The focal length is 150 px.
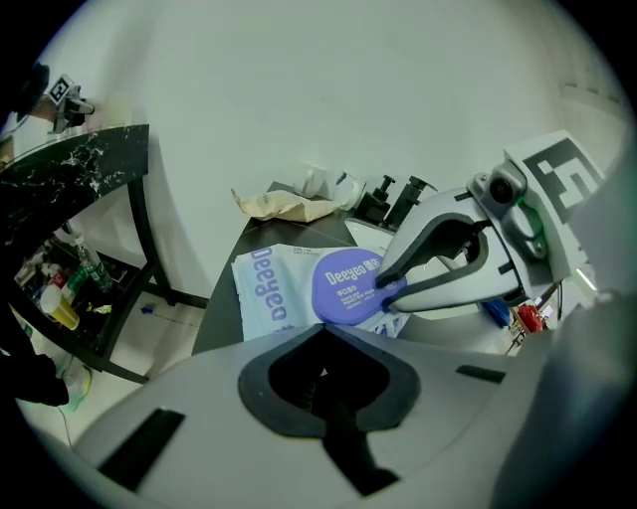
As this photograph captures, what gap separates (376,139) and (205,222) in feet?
1.895

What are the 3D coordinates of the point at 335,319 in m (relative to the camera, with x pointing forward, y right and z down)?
(0.110, 0.012, 0.052)

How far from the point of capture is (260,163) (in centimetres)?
34.8

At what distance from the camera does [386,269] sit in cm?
11.5

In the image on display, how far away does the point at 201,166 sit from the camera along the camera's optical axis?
31.5 cm

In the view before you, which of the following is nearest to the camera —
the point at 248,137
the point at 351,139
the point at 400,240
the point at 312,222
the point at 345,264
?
the point at 400,240

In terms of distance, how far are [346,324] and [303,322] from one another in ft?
0.132

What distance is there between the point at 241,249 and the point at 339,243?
0.492 ft

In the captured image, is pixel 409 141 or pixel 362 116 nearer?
pixel 362 116

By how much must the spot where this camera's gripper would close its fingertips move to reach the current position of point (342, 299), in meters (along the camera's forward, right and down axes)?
(0.005, 0.010, -0.016)

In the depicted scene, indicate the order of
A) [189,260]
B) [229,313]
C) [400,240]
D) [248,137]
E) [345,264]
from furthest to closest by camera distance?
1. [189,260]
2. [248,137]
3. [345,264]
4. [400,240]
5. [229,313]

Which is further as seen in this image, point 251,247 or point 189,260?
point 189,260

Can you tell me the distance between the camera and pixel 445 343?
15.9 cm

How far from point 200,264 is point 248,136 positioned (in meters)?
0.512

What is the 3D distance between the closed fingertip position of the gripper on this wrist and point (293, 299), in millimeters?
34

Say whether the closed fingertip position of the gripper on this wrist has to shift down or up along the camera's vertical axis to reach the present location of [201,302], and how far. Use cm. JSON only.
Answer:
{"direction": "down", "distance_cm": 24.5}

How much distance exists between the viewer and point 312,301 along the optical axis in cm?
10.9

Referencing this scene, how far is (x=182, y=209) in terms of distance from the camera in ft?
1.220

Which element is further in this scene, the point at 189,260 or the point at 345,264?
the point at 189,260

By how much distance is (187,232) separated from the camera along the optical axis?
42.3 cm

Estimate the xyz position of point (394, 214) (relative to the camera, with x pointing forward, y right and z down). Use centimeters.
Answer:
(45.6, 24.4, -12.7)

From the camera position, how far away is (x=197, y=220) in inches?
16.05

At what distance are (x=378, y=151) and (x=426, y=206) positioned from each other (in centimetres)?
36.0

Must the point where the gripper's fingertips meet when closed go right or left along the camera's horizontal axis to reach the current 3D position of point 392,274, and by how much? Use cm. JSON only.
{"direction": "right", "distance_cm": 4.9}

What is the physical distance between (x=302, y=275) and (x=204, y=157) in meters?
0.441

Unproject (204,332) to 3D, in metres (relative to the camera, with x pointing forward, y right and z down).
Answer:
(0.076, -0.075, 0.052)

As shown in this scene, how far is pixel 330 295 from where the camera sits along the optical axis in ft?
0.376
